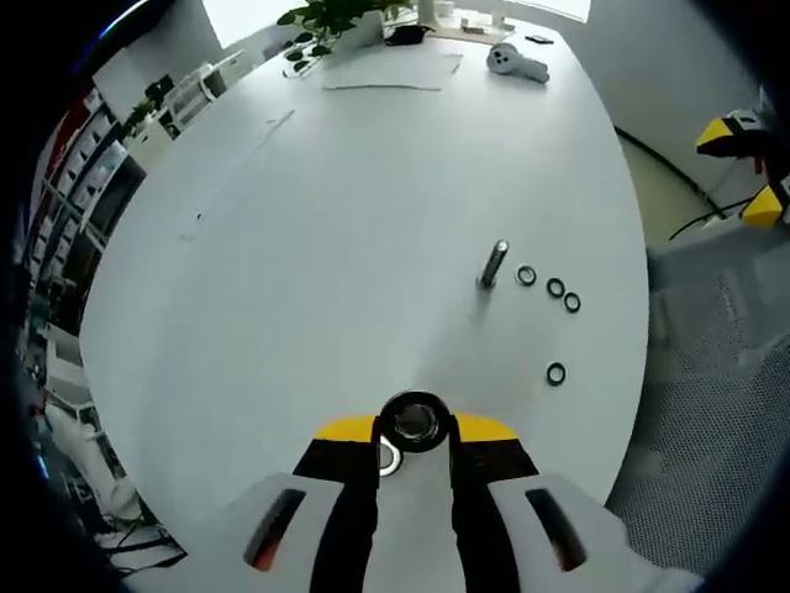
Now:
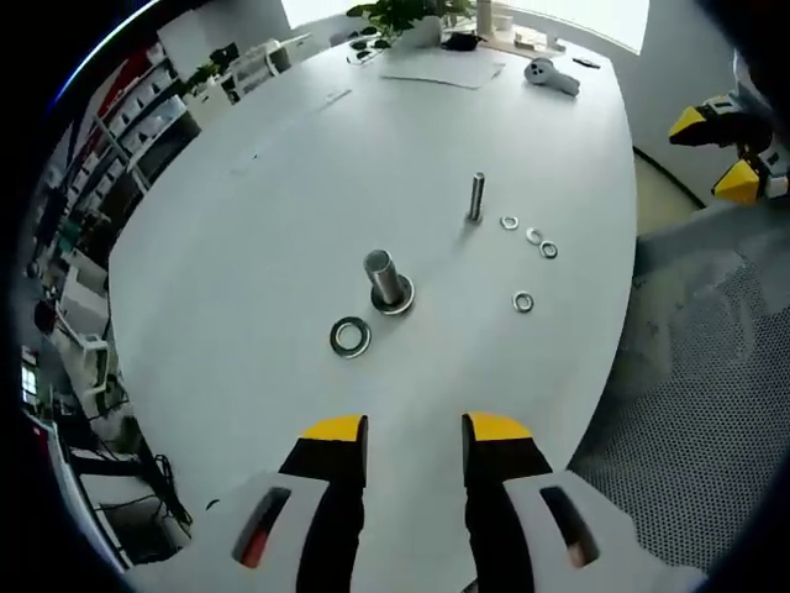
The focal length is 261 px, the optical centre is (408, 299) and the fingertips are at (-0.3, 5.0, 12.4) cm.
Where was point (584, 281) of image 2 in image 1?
[608, 329]
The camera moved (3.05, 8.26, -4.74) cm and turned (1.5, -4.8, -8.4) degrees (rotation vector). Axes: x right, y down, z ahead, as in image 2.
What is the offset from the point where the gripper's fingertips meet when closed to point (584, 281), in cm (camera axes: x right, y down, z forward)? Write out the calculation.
In image 1: (608, 329)
Lens distortion: too large to triangulate
Depth by eye ~ 21.5 cm
Right of the camera ~ 17.4 cm
Down from the camera ~ -1.8 cm
From the fingertips = (right, down, depth) - fingertips = (17.4, -1.8, 21.5) - (-0.3, 5.0, 12.4) = (17.7, -6.8, 9.1) cm
Is that point where the fingertips would close? no
